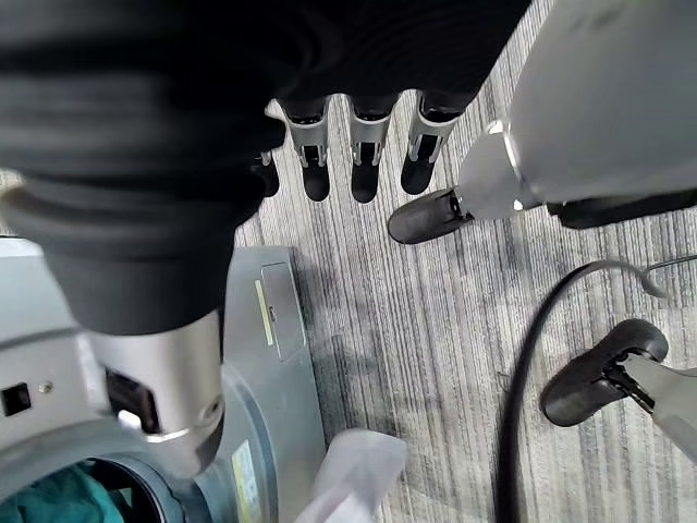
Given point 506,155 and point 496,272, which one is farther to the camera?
point 496,272

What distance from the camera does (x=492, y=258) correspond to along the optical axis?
1.622 feet

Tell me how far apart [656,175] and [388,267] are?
434 millimetres

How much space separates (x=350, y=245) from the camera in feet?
1.785

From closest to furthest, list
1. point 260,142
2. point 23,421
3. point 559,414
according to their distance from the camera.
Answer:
point 260,142, point 23,421, point 559,414

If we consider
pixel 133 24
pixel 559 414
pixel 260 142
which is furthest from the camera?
pixel 559 414

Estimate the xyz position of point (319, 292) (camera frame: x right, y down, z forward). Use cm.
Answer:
(-2.0, 2.4, 56.4)

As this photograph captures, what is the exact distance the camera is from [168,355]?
0.067 m

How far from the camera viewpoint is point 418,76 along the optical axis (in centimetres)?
8.1

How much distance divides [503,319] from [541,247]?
113 mm

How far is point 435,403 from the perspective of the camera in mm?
535

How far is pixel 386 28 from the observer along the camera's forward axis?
65 millimetres

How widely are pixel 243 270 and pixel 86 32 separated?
393 mm

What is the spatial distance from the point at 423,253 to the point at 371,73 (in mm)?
462

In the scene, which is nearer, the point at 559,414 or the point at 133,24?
the point at 133,24

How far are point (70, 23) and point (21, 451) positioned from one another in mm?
239

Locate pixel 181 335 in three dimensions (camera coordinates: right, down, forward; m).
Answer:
(-0.029, 0.011, 0.065)

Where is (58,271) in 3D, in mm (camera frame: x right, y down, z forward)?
(-44, -1, 56)

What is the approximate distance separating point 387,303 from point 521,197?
0.340 meters

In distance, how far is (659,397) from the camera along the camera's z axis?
1.119 ft

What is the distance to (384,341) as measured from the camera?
1.794 feet

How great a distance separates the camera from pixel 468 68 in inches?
3.14
